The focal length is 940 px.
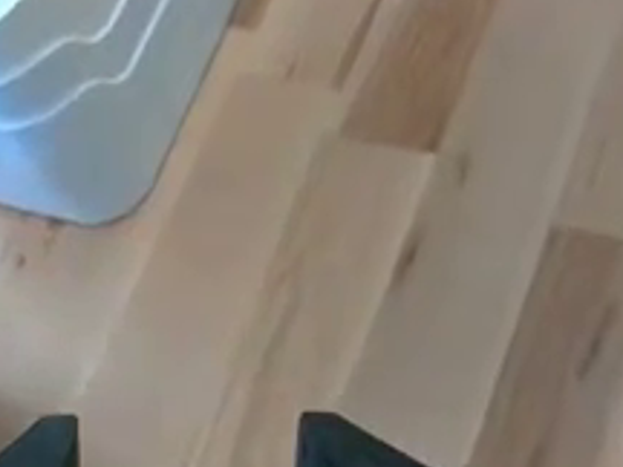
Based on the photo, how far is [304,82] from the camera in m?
0.394

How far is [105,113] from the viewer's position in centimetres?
32.8

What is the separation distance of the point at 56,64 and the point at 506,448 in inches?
7.37

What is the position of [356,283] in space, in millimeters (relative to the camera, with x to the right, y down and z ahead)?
(14, 18, 345)

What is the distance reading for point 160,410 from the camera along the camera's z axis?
1.095 feet

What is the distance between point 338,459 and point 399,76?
30.6 cm

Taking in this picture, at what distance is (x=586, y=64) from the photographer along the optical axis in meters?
0.371

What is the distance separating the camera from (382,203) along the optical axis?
1.178 feet

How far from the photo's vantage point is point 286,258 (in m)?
0.356

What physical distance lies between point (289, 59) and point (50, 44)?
0.134 m

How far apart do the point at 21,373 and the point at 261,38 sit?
0.174m

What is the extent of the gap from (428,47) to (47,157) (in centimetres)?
15.8

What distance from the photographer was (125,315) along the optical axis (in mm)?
355

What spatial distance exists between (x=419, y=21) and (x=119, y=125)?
0.132 metres

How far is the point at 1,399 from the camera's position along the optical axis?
0.347 meters

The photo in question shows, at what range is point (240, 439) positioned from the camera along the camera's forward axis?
32.3 cm

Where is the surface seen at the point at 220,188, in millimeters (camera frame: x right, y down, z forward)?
(-38, -18, 376)

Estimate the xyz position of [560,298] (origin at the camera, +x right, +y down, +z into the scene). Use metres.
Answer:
(0.079, 0.022, 0.329)
